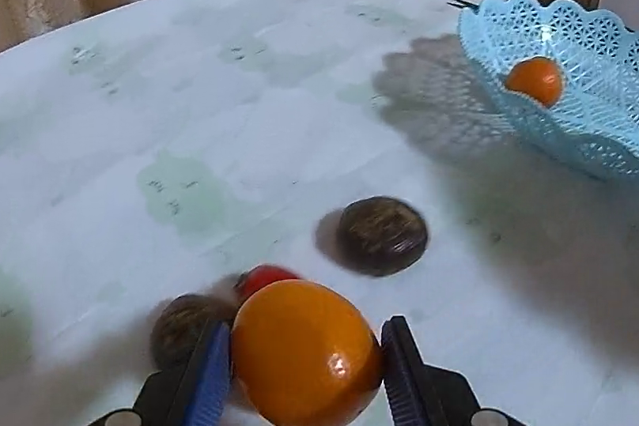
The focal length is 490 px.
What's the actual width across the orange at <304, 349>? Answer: 3.5cm wide.
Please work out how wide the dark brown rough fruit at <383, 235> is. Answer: Roughly 4.1cm.
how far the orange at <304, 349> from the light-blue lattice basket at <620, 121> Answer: My estimate is 32.4cm.
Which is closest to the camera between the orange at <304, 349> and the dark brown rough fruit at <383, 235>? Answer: That's the orange.
